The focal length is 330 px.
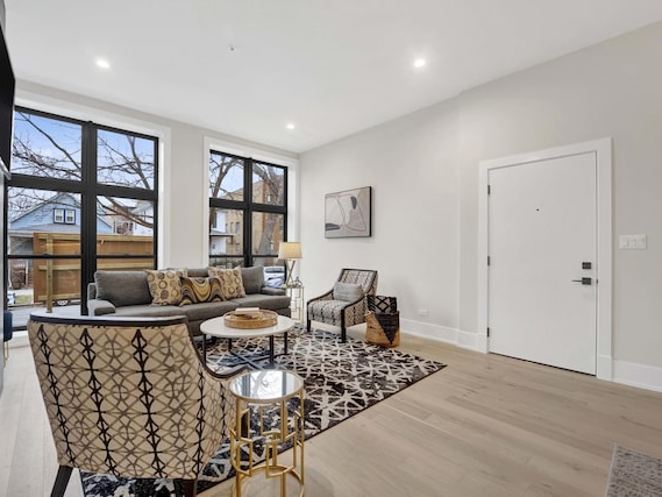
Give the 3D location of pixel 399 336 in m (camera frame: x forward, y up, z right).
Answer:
(3.98, -1.06, 0.82)

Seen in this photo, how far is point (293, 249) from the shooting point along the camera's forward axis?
5.26 meters

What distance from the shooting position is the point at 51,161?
3868 millimetres

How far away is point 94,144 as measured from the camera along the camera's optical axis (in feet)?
13.6

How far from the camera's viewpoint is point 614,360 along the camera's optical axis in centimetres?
295

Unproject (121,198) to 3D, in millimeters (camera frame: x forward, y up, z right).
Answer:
(4368, 680, -2850)

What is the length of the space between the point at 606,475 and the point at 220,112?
4995mm

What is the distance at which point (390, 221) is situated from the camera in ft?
15.7

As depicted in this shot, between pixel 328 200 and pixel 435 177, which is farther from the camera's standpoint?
pixel 328 200

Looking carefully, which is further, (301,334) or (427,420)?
(301,334)

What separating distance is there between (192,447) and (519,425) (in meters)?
2.03

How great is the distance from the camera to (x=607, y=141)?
299 centimetres

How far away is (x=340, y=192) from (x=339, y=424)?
389 cm

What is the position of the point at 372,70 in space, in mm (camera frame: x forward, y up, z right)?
(3451, 1860, 433)

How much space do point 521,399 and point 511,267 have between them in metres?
1.45

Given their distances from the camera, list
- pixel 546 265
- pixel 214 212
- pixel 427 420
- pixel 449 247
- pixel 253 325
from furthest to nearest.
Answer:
pixel 214 212 > pixel 449 247 > pixel 546 265 > pixel 253 325 > pixel 427 420

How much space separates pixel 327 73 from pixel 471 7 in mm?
1467

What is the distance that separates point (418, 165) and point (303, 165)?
248 cm

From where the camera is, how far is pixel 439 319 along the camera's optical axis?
13.7 feet

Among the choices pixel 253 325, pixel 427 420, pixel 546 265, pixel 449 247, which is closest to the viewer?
pixel 427 420

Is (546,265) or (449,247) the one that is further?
(449,247)

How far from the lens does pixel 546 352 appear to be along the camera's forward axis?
3318 mm

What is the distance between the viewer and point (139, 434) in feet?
4.09
